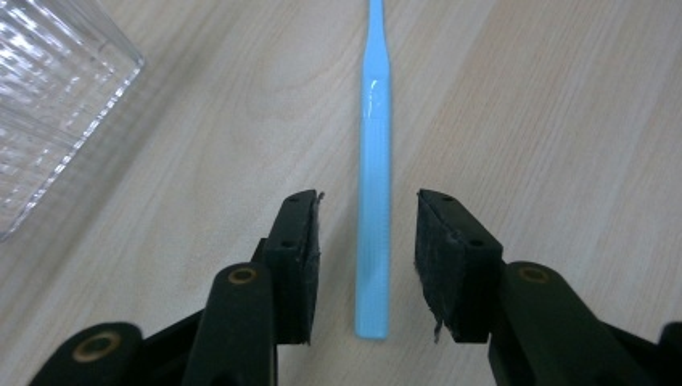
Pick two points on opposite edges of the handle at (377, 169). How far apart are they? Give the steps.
True size ≈ 1.2 cm
Endpoints: (359, 169), (390, 170)
Size in the image = √((390 − 359)² + (170 − 169)²) = 31 px
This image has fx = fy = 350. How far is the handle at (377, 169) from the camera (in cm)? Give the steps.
Depth = focal length × true size ÷ size in the image = 350 × 1.2 ÷ 31 = 13.5 cm
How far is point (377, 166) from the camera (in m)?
0.133
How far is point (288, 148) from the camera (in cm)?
14.1
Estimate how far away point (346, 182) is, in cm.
13.8
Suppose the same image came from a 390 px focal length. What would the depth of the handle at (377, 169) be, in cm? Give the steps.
Depth = focal length × true size ÷ size in the image = 390 × 1.2 ÷ 31 = 15.1 cm
